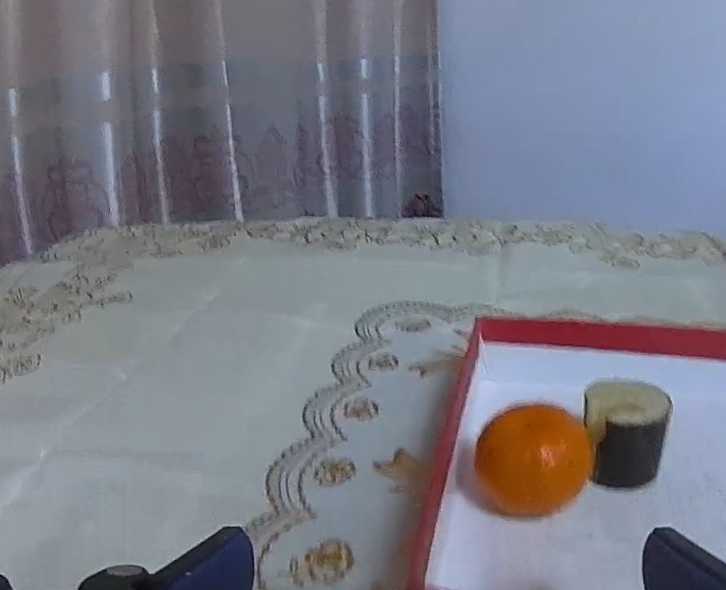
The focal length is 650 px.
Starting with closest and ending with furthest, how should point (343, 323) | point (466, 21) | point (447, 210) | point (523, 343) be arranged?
point (523, 343) < point (343, 323) < point (466, 21) < point (447, 210)

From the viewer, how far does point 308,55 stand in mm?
1103

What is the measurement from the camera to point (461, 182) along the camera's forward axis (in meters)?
1.349

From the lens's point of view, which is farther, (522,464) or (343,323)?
(343,323)

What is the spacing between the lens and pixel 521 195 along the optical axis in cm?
127.3

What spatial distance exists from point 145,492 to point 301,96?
0.938 meters

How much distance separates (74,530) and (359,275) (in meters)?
0.307

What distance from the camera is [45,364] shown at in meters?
0.384

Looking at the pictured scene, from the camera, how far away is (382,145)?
1.293m

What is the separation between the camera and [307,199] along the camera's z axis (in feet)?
3.837

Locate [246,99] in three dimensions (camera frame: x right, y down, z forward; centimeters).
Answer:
(-18.5, -30.4, 96.3)

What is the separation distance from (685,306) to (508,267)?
0.141 meters

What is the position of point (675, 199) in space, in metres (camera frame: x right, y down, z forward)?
(0.569, -0.190, 1.092)

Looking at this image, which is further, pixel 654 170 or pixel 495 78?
pixel 495 78

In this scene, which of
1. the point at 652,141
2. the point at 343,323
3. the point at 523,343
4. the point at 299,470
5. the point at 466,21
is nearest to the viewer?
the point at 299,470

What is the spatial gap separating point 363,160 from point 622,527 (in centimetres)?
110.2

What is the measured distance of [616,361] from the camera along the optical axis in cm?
30.8

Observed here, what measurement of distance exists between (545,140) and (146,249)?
0.864m

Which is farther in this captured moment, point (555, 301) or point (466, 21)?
point (466, 21)

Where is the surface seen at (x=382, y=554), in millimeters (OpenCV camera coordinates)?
(6, 93, 219)

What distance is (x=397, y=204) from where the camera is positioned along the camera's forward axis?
1345mm

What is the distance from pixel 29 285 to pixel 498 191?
97.7cm

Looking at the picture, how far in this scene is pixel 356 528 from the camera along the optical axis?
0.233 meters
